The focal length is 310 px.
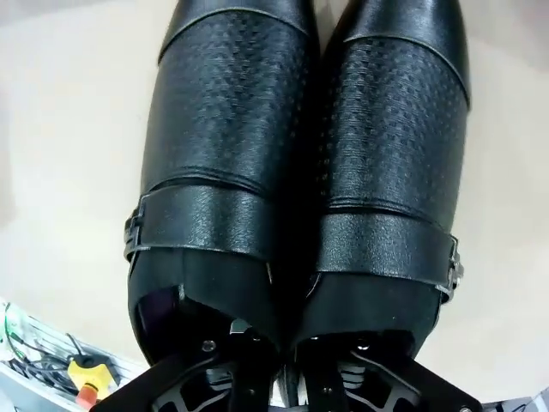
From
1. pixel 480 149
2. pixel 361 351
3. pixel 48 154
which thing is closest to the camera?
pixel 361 351

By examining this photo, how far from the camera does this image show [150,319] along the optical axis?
103 mm

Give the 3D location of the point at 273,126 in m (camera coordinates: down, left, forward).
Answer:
(-0.031, 0.001, 0.111)

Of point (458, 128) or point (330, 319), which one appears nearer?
point (330, 319)

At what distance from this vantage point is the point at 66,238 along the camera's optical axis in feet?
0.717

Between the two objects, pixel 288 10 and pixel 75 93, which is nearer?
pixel 288 10

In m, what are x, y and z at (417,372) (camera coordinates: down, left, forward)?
(0.049, -0.044, 0.080)

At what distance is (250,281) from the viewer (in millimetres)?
98

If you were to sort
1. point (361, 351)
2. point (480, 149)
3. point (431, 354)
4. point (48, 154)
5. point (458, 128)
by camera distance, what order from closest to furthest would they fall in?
point (361, 351) < point (458, 128) < point (480, 149) < point (48, 154) < point (431, 354)

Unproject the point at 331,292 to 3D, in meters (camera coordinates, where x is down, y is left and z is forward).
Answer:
(0.026, -0.018, 0.097)

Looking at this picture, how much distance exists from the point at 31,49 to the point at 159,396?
0.829ft

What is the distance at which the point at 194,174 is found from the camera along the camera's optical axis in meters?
0.103

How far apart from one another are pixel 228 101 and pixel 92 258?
0.191m

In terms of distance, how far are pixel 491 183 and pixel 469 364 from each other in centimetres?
17.6

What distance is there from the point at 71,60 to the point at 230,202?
6.89 inches

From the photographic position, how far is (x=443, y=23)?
4.21 inches

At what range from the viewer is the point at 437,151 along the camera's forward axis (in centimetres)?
11.0

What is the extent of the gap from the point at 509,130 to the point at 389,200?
13.0 centimetres

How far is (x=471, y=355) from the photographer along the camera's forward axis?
0.725 feet

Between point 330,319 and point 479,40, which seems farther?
point 479,40

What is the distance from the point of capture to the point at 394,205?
0.336 feet

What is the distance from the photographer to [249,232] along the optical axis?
0.327ft

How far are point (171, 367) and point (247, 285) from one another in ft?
0.118
